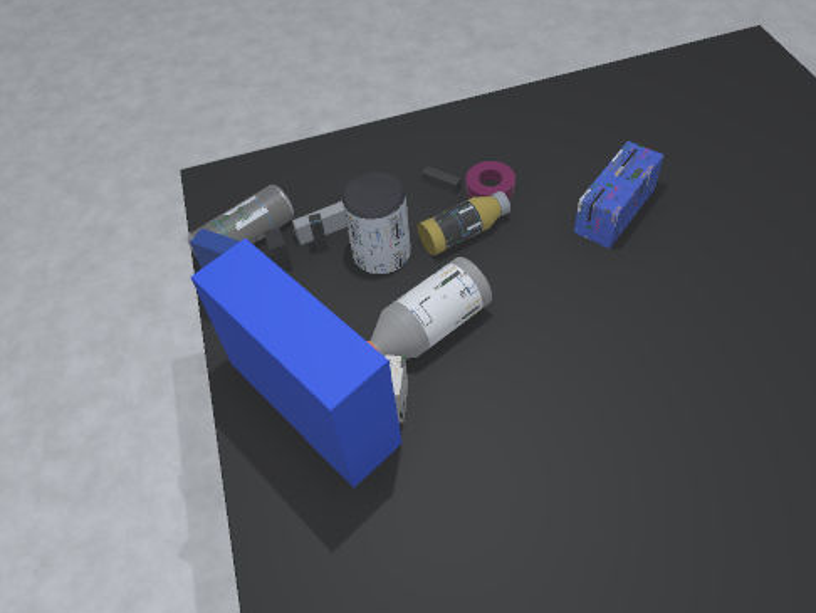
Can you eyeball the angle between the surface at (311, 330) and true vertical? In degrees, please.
90 degrees
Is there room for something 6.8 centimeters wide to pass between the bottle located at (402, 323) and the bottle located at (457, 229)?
no
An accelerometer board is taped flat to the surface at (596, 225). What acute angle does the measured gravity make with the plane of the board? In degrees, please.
0 degrees
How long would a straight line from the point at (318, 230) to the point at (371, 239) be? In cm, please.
8.8 centimeters
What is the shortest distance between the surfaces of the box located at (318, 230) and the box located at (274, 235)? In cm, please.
3.6 centimeters
